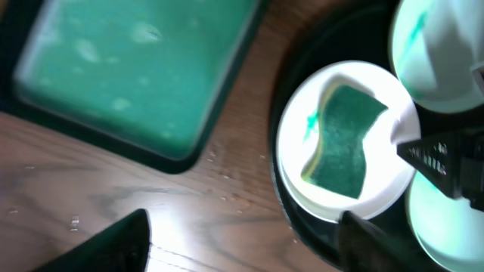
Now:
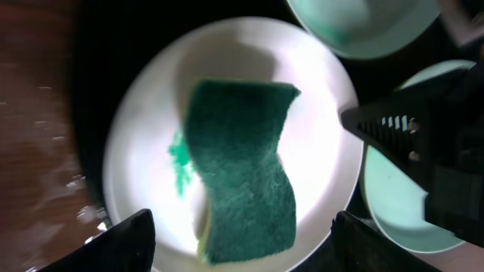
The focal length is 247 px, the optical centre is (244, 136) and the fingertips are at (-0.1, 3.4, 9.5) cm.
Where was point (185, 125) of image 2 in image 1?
[327, 103]
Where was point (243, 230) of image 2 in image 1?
[337, 170]
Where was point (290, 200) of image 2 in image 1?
[363, 170]
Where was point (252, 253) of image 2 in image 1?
[337, 188]
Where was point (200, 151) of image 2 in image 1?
[330, 118]
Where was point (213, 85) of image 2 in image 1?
[349, 87]
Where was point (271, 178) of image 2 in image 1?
[358, 151]
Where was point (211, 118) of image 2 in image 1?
[341, 103]
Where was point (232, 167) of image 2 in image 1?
[343, 134]
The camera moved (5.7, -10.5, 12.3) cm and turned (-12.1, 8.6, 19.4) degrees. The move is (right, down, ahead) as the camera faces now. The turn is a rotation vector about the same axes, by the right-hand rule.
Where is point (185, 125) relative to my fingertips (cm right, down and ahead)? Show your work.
In image 1: (327, 103)
Lens distortion: small
With the camera's turn undone = (327, 103) rotated by (12.1, -8.6, -19.4) degrees = (267, 30)
Shift in y = 30 - 125 = -95 px
Pixels from centre = 30 - 136 = -106 px
Depth = (focal length · move down - pixels from centre · move ahead) / shift = (247 · (-10.5) - (-106) · 12.3) / (-95) = (-2593.5 - (-1303.8)) / (-95) = -1289.7 / (-95) = 13.6 cm
Right of the camera = (x - centre x) · depth / focal length = (185 - 244) · 13.6 / 247 = -3.2 cm
Down from the camera = (y - centre y) · depth / focal length = (125 - 136) · 13.6 / 247 = -0.6 cm
From the fingertips = (right, down, depth) - fingertips = (-3.2, -0.6, 13.6) - (-0.1, 3.4, 9.5) = (-3.1, -4.0, 4.1) cm
Between the fingers? no
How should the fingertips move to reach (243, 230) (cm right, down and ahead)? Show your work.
In image 1: (337, 170)
Lens distortion: small
With the camera's turn undone = (337, 170) rotated by (12.1, -8.6, -19.4) degrees = (295, 93)
Shift in y = 93 - 230 = -137 px
Pixels from centre = 93 - 136 = -43 px
Depth = (focal length · move down - pixels from centre · move ahead) / shift = (247 · (-10.5) - (-43) · 12.3) / (-137) = (-2593.5 - (-528.9)) / (-137) = -2064.6 / (-137) = 15.1 cm
Right of the camera = (x - centre x) · depth / focal length = (243 - 244) · 15.1 / 247 = -0.1 cm
Down from the camera = (y - centre y) · depth / focal length = (230 - 136) · 15.1 / 247 = 5.7 cm
From the fingertips = (right, down, depth) - fingertips = (-0.1, 5.7, 15.1) - (-0.1, 3.4, 9.5) = (0.0, 2.3, 5.6) cm
Between the fingers? no
